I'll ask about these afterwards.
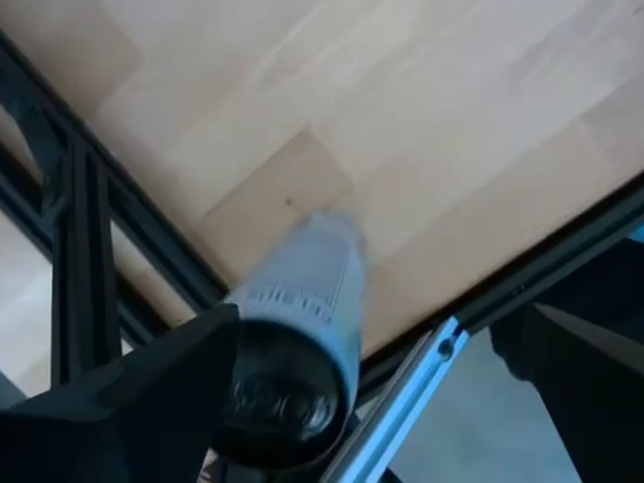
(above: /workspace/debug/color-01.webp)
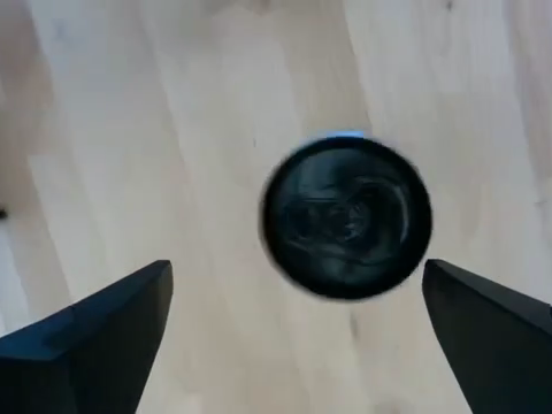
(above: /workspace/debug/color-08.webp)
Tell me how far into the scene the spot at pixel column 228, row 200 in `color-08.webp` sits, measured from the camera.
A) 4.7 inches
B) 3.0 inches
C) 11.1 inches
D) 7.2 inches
C)
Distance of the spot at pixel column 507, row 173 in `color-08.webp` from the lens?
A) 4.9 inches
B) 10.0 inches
B)
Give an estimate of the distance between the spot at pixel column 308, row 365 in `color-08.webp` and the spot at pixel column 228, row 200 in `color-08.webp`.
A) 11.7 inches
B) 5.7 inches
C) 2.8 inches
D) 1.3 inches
B)
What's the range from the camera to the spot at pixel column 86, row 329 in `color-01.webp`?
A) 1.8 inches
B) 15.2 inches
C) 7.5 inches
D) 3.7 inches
C)
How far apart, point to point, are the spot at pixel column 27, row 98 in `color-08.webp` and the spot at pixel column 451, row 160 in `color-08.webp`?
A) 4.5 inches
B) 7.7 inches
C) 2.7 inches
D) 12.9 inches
D)
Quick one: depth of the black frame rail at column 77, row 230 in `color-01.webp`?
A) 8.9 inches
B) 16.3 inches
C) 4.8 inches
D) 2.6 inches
A)
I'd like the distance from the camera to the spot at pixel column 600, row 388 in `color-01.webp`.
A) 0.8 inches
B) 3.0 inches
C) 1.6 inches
B)
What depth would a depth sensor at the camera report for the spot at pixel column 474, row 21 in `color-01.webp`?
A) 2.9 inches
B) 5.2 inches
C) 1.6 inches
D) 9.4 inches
D)
